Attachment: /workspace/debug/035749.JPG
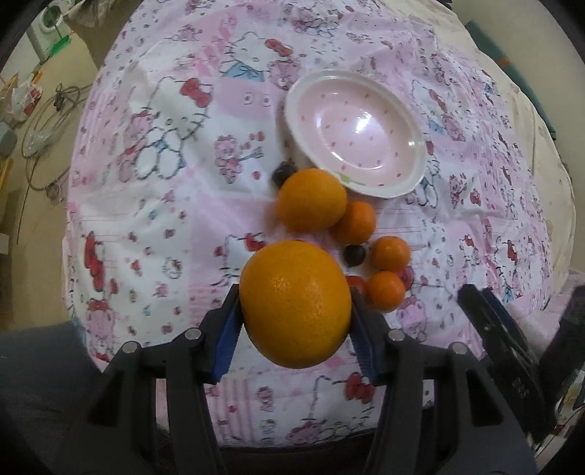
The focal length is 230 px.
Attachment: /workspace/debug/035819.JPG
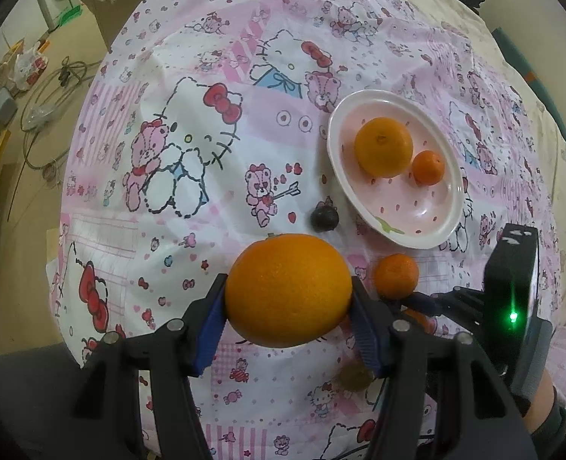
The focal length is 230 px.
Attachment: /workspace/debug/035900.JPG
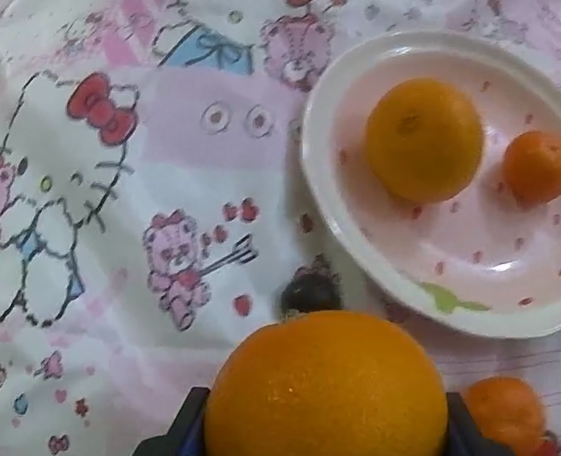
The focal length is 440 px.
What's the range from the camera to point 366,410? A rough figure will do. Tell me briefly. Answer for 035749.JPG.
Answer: Roughly 18 centimeters from the viewpoint.
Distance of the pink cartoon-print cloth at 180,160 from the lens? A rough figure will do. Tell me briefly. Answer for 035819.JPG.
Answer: Its depth is about 17 centimeters.
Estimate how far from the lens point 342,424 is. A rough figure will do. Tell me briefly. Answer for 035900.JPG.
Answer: Around 8 centimeters.
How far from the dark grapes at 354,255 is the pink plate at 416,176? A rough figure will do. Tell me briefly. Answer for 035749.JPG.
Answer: That's roughly 14 centimeters.
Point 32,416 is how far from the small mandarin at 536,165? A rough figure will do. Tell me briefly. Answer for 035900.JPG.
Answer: I'd say 28 centimeters.
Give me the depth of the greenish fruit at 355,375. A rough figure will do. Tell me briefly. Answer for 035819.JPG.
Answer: Roughly 17 centimeters.
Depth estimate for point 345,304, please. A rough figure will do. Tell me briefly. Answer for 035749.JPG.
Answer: About 9 centimeters.
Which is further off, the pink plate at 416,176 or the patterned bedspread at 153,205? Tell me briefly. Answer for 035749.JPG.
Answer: Farther: the pink plate
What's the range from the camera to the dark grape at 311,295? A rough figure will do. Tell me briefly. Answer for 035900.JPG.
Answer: Roughly 20 centimeters.
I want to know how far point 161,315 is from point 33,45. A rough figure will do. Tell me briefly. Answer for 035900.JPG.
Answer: approx 19 centimeters
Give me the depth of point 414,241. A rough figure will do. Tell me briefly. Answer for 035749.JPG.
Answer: Close to 25 centimeters.
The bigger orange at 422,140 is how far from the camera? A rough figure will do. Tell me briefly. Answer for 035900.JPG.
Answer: The bigger orange at 422,140 sits about 20 centimeters away.
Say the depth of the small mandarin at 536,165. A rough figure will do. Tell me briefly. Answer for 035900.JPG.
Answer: Its depth is about 22 centimeters.
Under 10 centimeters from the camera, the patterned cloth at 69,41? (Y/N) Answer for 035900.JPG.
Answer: N
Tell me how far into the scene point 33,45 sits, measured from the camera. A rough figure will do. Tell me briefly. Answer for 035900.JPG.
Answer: The depth is 23 centimeters.
